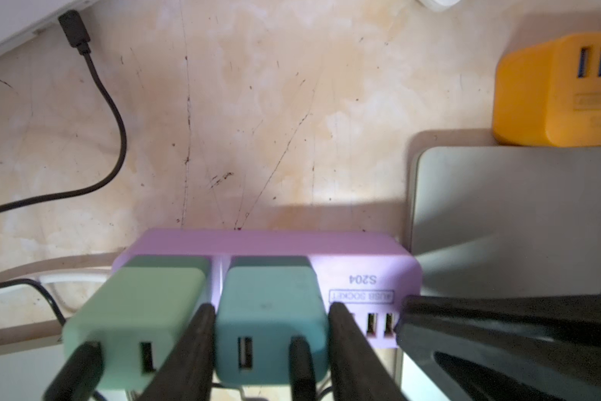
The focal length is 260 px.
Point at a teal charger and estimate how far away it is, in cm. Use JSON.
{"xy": [272, 306], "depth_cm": 9.2}
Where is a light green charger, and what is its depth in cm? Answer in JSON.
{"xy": [134, 316], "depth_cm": 8.7}
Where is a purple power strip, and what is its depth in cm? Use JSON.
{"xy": [369, 273], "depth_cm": 13.0}
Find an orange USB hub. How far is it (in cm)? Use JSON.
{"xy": [563, 101], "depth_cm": 12.0}
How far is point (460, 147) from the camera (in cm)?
14.1
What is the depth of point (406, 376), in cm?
16.0
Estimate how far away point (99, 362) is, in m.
0.082
